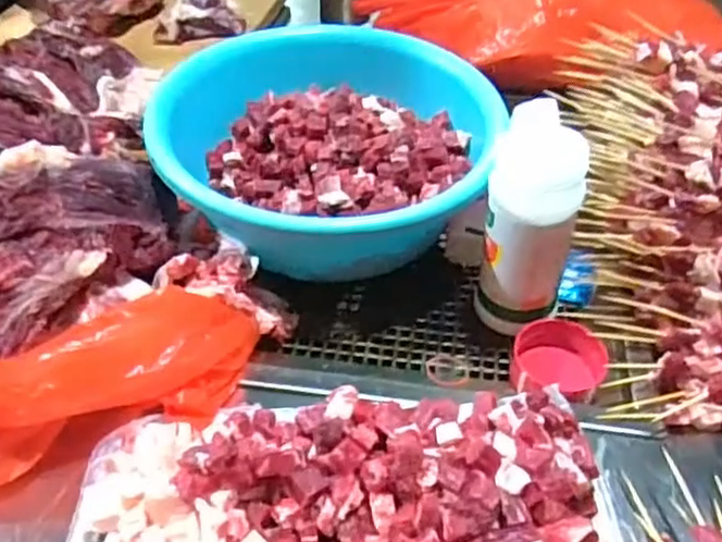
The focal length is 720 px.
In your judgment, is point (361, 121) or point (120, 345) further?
point (361, 121)

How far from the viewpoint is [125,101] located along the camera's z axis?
672 millimetres

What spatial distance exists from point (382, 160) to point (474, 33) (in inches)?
8.26

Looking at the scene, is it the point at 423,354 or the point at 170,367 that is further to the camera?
the point at 423,354

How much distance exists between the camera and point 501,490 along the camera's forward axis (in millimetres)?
375

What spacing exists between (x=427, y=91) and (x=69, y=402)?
1.388 ft

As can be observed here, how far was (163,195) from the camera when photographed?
567 millimetres

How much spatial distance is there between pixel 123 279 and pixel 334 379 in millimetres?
169

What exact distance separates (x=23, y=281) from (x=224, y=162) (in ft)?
0.777

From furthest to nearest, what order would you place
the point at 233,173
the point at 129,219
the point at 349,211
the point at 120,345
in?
the point at 233,173 → the point at 349,211 → the point at 129,219 → the point at 120,345

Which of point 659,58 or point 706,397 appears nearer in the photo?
point 706,397

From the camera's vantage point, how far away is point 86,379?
1.422 feet

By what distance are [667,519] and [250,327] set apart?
30.2 centimetres

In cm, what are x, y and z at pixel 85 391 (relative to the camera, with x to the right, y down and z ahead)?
(-16.8, 7.3, 43.6)

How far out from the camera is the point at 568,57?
66.0 centimetres

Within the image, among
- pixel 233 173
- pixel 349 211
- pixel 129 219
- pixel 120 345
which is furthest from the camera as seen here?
pixel 233 173

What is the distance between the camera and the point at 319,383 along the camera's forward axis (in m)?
0.507

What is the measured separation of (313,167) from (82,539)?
1.118 feet

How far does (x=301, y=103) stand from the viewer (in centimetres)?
62.3

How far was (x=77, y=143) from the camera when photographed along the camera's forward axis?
63.2 centimetres

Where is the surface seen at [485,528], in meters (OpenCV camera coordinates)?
(0.063, 0.131, 0.363)

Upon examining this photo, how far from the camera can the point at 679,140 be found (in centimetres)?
51.9

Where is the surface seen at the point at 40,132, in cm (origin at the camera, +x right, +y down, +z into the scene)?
(-28.6, -12.4, 63.8)
